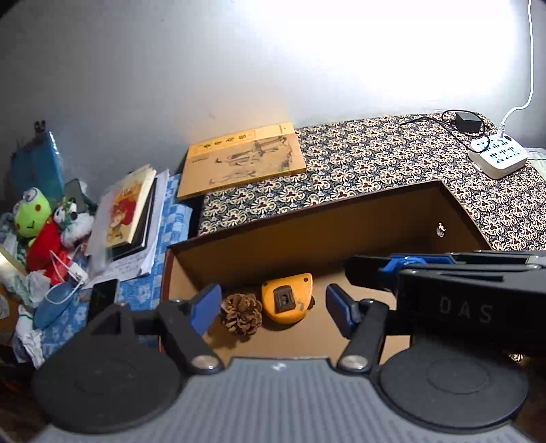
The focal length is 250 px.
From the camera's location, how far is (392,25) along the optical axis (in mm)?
380

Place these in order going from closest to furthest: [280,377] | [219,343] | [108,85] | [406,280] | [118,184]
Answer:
1. [280,377]
2. [406,280]
3. [219,343]
4. [108,85]
5. [118,184]

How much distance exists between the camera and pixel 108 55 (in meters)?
0.353

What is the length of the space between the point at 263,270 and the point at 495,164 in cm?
47.3

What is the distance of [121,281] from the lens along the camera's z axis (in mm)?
382

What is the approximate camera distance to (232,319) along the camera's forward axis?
0.263 metres

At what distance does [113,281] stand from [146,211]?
161mm

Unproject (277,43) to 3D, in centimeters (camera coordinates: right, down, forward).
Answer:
(-0.8, -37.0, 41.5)

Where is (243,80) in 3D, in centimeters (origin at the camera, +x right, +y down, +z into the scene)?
(-7.9, -30.9, 47.0)

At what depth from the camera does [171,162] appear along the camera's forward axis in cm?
58.4

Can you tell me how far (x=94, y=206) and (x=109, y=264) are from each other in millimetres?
209

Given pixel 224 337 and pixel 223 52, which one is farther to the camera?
pixel 223 52

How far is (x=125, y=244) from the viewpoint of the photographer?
0.414 metres

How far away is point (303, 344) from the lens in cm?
26.7

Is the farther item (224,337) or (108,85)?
(108,85)

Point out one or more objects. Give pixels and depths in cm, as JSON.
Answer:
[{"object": "cardboard box", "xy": [307, 218], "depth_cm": 25.8}, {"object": "pine cone", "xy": [242, 314], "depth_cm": 26.5}]

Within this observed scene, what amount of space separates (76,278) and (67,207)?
168mm

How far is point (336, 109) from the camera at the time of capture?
0.538 metres
